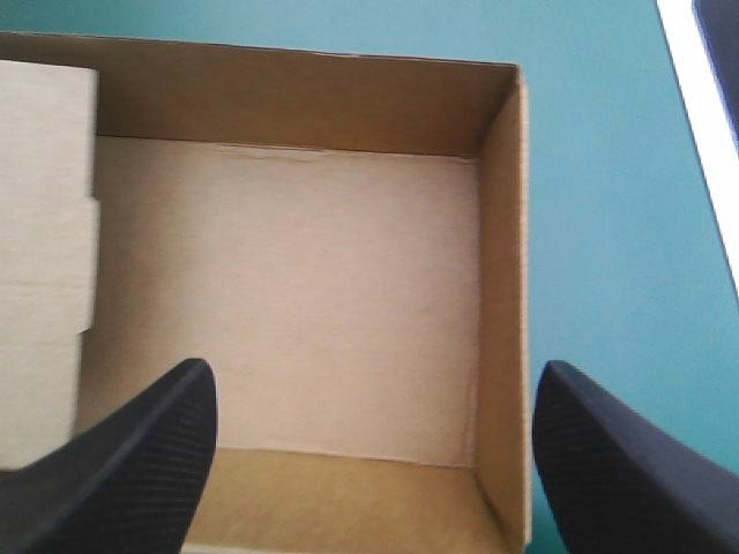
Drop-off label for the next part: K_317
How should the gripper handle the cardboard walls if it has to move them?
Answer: Grip gently, avoid crushing the cardboard
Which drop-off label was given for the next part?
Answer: The next part's drop-off label is K_317.
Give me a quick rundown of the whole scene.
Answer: An open cardboard box sits on a teal surface, seen from above, with nothing lying on its bottom. A flap is folded out on the left side, and two dark gripper fingers show at the lower edge. A white strip with a dark area beyond it crosses the top right corner.
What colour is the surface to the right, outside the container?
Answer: Teal blue-green
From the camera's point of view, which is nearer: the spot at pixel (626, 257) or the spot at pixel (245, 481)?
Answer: The spot at pixel (245, 481).
